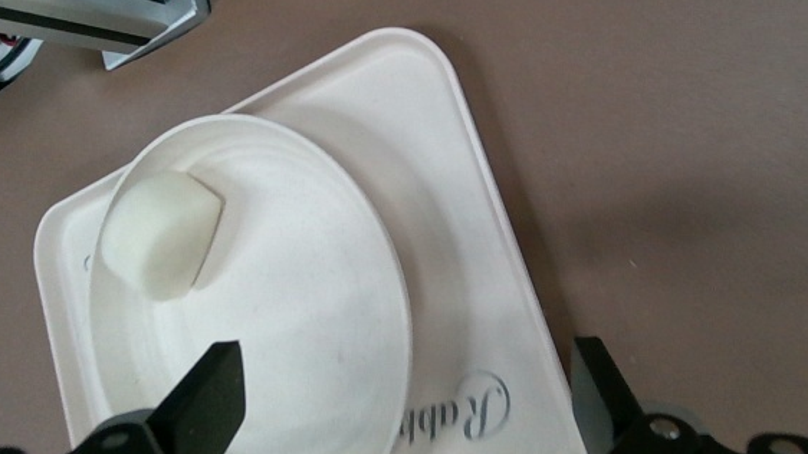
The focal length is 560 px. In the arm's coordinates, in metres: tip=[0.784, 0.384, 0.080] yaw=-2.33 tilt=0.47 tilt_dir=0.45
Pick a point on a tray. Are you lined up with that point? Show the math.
Tray: at (488, 423)
Spot straight below the gripper: (498, 292)
Error right in the image ≈ -0.006 m
Error up in the image ≈ -0.056 m
Image right, in the arm's axes = (cos(yaw), sin(yaw)) = (cos(-2.33), sin(-2.33)) = (-0.688, -0.725)
Image up, in the arm's axes = (-sin(yaw), cos(yaw)) = (0.725, -0.688)
Move = error right × image right + error up × image up = -0.006 × (-0.688, -0.725) + (-0.056) × (0.725, -0.688) = (-0.036, 0.043) m
Target = tip + move = (0.784, 0.384) + (-0.036, 0.043) = (0.748, 0.427) m
Distance to move = √((-0.036)² + 0.043²) = 0.056 m
Lined up (within 0.02 m)? 0.056 ≥ 0.02, so no
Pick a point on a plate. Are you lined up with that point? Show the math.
Plate: at (299, 280)
Spot straight below the gripper: (498, 292)
Error right in the image ≈ -0.103 m
Error up in the image ≈ -0.002 m
Image right, in the arm's axes = (cos(yaw), sin(yaw)) = (cos(-2.33), sin(-2.33)) = (-0.688, -0.725)
Image up, in the arm's axes = (-sin(yaw), cos(yaw)) = (0.725, -0.688)
Move = error right × image right + error up × image up = -0.103 × (-0.688, -0.725) + (-0.002) × (0.725, -0.688) = (0.069, 0.076) m
Target = tip + move = (0.784, 0.384) + (0.069, 0.076) = (0.853, 0.460) m
Distance to move = √(0.069² + 0.076²) = 0.103 m
Lined up (within 0.02 m)? 0.103 ≥ 0.02, so no
